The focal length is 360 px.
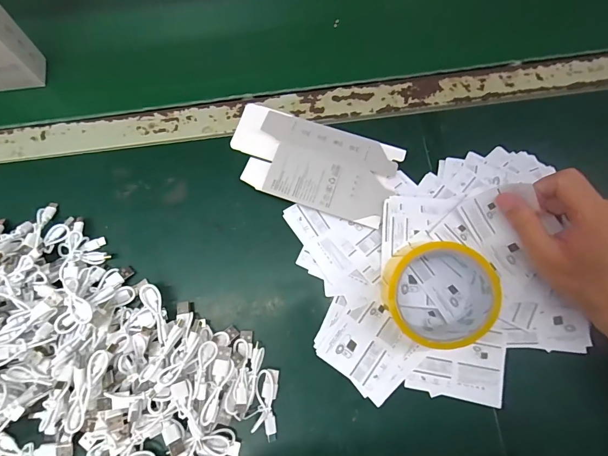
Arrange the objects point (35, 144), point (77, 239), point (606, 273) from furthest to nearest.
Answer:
point (35, 144)
point (77, 239)
point (606, 273)

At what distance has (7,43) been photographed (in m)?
0.365

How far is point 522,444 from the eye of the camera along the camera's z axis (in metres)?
0.342

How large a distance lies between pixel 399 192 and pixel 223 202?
0.190 meters

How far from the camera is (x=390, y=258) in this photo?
1.200ft

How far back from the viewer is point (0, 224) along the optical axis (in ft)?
1.172

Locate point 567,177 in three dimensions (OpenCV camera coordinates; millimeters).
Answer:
(223, -43, 316)

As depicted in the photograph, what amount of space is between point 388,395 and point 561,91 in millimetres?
391

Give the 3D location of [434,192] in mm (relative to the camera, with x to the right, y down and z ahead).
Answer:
(140, -39, 393)

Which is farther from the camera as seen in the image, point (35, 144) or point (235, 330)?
point (35, 144)

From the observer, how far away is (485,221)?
0.360 meters

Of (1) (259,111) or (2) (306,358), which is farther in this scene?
(1) (259,111)

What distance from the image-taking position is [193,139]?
40.3 centimetres

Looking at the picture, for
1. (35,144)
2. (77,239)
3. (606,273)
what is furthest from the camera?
(35,144)

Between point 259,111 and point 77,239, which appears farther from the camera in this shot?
point 259,111

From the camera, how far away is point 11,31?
370 mm

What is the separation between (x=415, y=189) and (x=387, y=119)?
3.54 inches

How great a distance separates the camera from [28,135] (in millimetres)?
396

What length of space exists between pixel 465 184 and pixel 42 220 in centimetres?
44.6

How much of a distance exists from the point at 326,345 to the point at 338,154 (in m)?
0.199

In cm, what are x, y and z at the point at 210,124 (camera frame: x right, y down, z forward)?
(-10.8, -12.0, 40.8)

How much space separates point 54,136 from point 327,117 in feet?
1.030

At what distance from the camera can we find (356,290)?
36.6 cm
